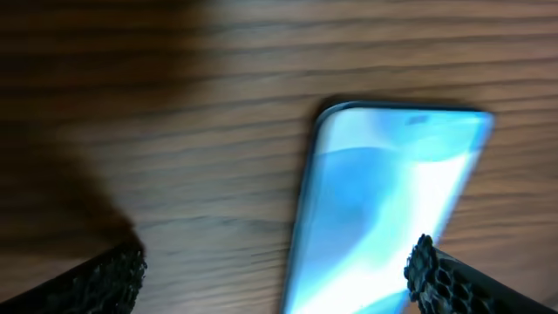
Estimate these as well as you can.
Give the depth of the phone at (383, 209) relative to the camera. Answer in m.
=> Around 0.117 metres
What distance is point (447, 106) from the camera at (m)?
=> Around 0.116 metres
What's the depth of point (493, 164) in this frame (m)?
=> Around 0.146 metres
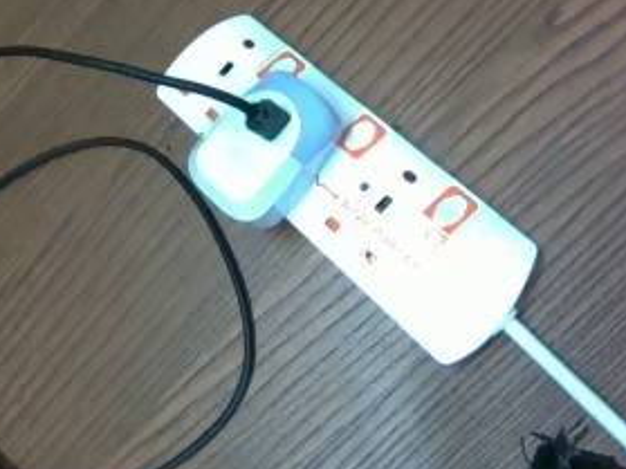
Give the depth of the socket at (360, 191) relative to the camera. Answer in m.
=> Around 0.350 metres
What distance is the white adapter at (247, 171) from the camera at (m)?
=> Around 0.331 metres
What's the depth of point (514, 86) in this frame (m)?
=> Around 0.367 metres
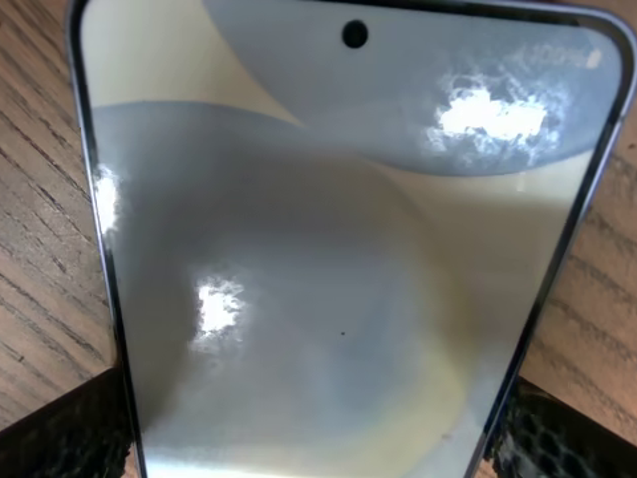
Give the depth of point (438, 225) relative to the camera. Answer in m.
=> Around 0.068 metres
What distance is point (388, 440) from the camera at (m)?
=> Around 0.088 metres
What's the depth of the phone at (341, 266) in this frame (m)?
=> Around 0.072 metres
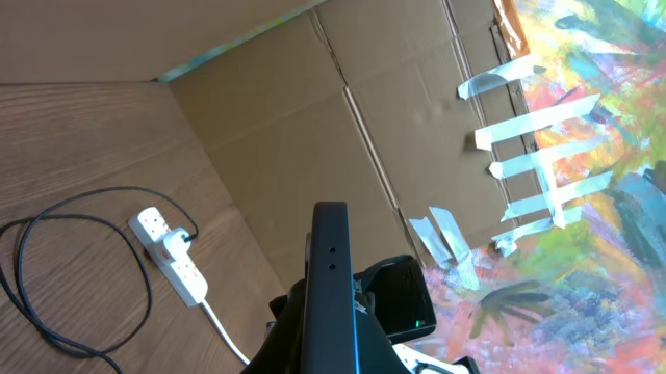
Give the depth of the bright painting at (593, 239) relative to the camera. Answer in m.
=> Around 1.025 metres
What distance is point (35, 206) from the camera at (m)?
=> Around 0.458 metres
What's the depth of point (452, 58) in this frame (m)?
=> Around 0.874 metres
